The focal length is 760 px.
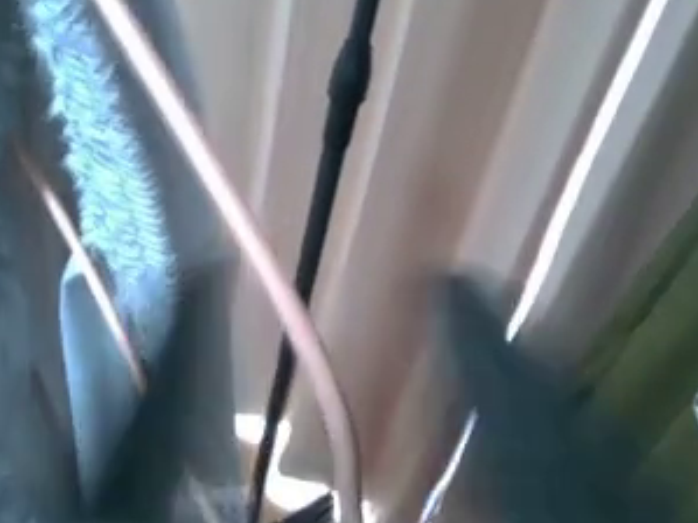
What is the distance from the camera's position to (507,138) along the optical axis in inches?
28.48

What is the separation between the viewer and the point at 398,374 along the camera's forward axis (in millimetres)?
976

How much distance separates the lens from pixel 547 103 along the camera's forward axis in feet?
2.253

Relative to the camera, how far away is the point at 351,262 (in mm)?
971

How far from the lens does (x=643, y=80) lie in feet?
2.095

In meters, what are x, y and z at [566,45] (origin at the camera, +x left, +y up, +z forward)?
(-0.175, 0.176, 0.655)

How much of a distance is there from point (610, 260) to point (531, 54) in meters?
0.198

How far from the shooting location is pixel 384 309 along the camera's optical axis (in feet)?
3.103

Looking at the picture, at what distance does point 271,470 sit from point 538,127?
79.0 centimetres

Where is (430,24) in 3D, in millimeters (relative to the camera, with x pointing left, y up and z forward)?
(-73, 221, 736)

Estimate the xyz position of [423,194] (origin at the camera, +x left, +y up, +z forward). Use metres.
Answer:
(-0.075, 0.069, 0.821)

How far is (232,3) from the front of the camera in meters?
0.904

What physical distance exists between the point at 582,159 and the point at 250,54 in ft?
1.452

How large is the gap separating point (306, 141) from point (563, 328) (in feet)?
1.237

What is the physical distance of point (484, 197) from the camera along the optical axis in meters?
0.768

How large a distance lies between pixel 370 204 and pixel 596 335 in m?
0.299

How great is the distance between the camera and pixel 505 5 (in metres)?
0.663

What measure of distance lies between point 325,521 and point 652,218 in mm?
749
